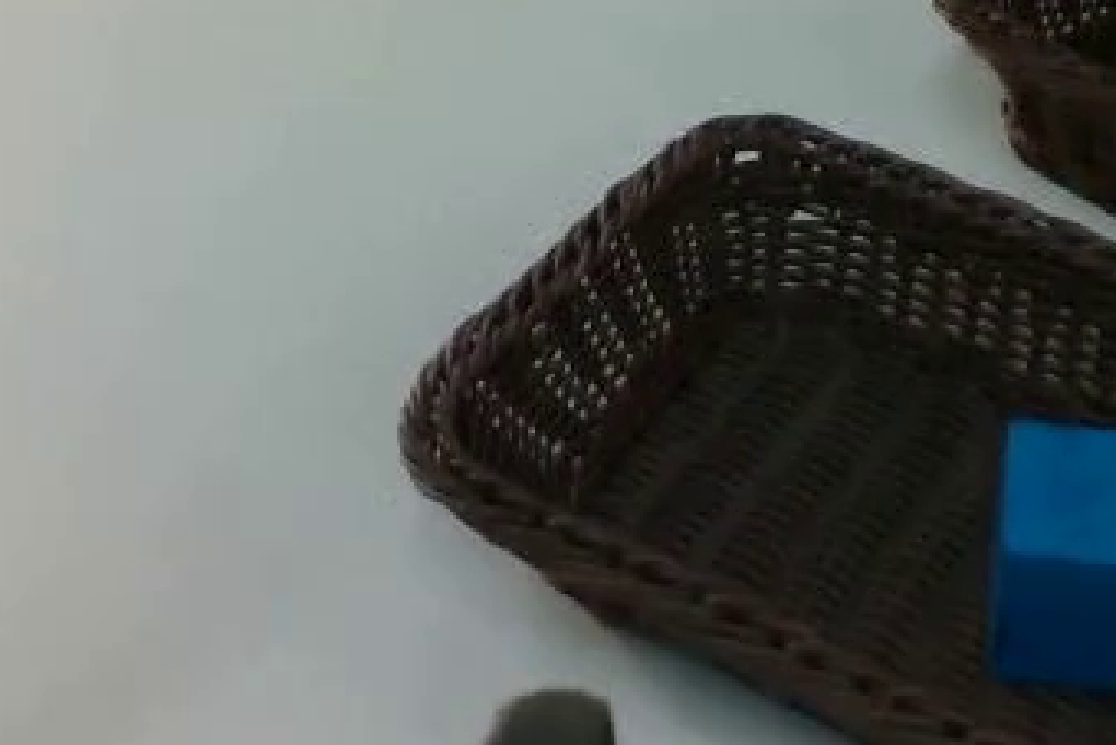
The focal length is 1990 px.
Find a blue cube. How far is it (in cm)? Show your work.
Location: (1097, 556)
Opposite edges: (1080, 687), (1111, 426)
Size in the image = √((1111 − 1080)² + (687 − 426)²) = 263 px
True size ≈ 7.0 cm
Depth = focal length × true size / size in the image = 1990 × 7.0 / 263 = 53.0 cm
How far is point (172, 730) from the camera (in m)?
0.538
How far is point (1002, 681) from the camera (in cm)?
54.1
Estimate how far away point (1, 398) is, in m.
0.632
